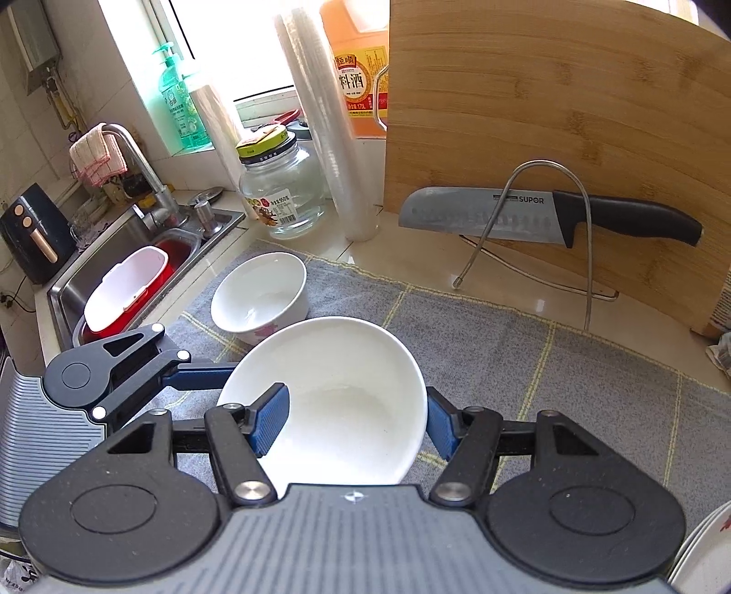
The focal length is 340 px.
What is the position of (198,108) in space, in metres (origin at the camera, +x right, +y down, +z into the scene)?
(-0.229, -0.304, 0.401)

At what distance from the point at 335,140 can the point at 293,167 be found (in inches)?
4.04

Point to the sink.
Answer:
[60,293]

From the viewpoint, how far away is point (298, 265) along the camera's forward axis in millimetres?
352

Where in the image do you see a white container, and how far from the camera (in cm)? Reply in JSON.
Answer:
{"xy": [126, 288], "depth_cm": 57.5}

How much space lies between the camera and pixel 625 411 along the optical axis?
20.8cm

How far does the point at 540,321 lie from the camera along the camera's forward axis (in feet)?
0.941

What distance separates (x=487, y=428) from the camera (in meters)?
0.081

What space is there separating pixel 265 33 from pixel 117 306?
2.024ft

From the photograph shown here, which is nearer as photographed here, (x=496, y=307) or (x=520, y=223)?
(x=520, y=223)

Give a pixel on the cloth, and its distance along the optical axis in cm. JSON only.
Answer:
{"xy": [526, 366], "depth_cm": 26.6}

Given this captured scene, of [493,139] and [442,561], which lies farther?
[493,139]

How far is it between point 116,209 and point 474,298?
1.183 metres

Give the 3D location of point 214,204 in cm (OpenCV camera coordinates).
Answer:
(-29.5, -23.0, 65.4)

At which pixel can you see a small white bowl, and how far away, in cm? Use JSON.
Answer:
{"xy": [261, 297], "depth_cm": 38.9}

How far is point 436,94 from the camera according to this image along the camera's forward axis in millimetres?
265

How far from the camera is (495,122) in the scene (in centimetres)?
24.3

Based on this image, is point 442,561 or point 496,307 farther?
point 496,307

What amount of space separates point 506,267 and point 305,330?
0.862ft

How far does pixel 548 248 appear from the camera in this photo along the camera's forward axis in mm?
259

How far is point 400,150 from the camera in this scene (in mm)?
321
